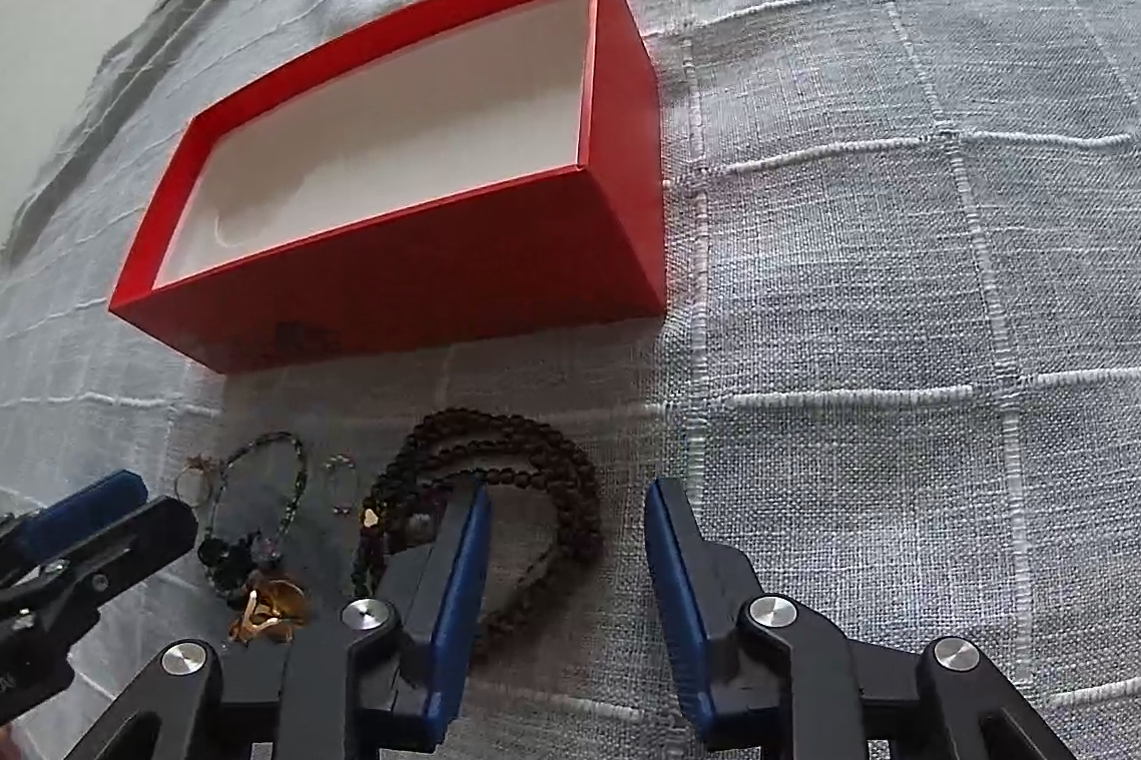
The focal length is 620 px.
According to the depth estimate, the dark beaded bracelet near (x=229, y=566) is 16.8 cm from the camera.
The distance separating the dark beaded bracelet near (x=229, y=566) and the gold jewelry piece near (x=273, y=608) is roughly 2.5 cm.
